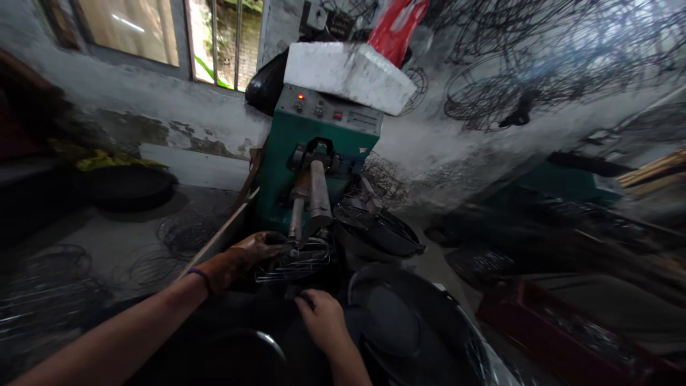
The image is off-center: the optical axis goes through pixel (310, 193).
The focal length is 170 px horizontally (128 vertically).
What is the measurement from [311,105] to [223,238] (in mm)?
745

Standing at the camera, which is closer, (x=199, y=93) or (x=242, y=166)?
(x=199, y=93)

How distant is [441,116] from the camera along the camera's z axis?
3.974 feet

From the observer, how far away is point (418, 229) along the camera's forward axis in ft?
6.285

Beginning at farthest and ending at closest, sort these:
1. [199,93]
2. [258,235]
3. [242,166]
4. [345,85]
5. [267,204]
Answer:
[242,166] → [199,93] → [267,204] → [345,85] → [258,235]

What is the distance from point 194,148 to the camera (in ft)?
4.101

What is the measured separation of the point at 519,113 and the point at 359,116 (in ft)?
3.523

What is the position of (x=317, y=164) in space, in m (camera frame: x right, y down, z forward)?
(0.022, -0.112, 0.493)

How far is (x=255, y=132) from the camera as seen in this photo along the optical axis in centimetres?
118.0

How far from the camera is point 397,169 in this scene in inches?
58.43

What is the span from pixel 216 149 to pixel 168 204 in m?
0.609

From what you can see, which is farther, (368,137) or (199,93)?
(199,93)

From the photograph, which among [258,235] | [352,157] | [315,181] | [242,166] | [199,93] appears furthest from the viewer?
[242,166]

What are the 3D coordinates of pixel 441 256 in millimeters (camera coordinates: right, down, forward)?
(1262, 818, 1608)

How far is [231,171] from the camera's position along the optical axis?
1.351 m

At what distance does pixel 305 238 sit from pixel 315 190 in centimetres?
14.0

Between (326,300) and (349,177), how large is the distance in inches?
20.38

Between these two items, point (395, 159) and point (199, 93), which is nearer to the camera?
point (199, 93)

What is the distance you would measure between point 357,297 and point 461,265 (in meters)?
1.421

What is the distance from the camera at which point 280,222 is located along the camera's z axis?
89.8cm

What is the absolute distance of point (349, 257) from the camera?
757mm

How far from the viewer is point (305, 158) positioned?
20.99 inches

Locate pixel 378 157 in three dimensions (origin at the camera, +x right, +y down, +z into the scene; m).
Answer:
(0.563, -0.392, 1.368)
